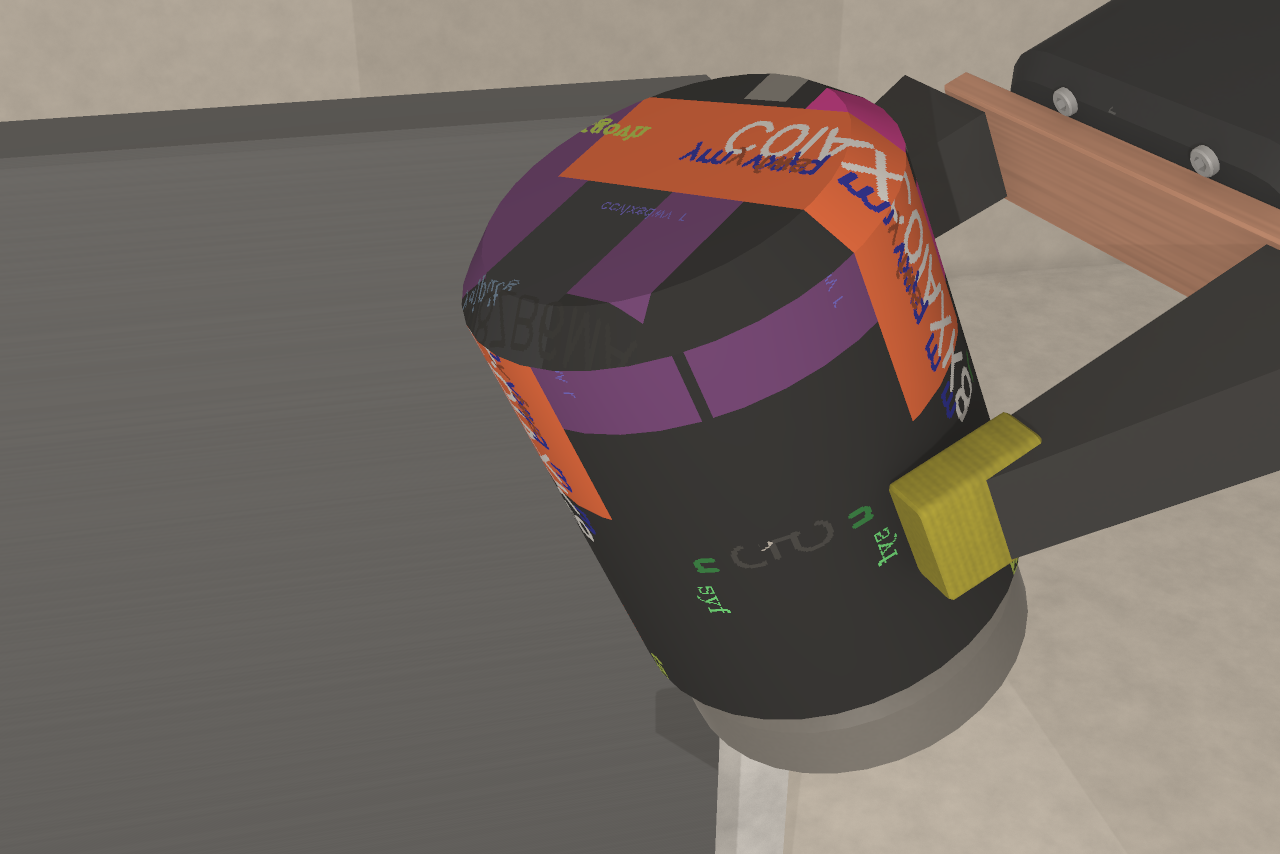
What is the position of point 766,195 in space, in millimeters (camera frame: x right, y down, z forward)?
(17, -31, 197)

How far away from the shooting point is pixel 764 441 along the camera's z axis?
197 millimetres

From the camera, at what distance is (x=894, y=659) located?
0.737ft

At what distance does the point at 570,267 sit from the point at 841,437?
0.142 feet

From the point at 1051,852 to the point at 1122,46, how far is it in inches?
64.97

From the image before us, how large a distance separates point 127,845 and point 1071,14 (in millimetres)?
2550

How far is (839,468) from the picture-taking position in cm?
20.3

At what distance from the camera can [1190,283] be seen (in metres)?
0.240

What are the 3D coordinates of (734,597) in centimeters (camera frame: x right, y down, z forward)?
(1.4, 2.5, 21.6)

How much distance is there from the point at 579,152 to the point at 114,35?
2633 mm

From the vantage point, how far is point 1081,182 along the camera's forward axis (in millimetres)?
253

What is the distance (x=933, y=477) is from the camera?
0.670 feet

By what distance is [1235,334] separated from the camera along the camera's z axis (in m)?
0.204

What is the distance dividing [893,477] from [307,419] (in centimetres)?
62.7

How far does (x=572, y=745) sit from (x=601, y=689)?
0.154 feet

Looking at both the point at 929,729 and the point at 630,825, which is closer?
the point at 929,729

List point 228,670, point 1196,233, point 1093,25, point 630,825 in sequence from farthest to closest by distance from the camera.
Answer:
point 630,825 > point 228,670 > point 1093,25 > point 1196,233

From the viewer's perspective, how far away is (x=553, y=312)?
196mm

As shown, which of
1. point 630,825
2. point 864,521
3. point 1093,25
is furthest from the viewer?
point 630,825

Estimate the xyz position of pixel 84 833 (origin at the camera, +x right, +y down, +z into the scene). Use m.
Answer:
(-0.336, 0.246, 0.900)

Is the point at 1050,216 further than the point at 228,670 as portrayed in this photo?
No

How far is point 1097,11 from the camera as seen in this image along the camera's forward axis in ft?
0.871

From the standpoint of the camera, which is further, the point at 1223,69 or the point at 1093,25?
the point at 1093,25
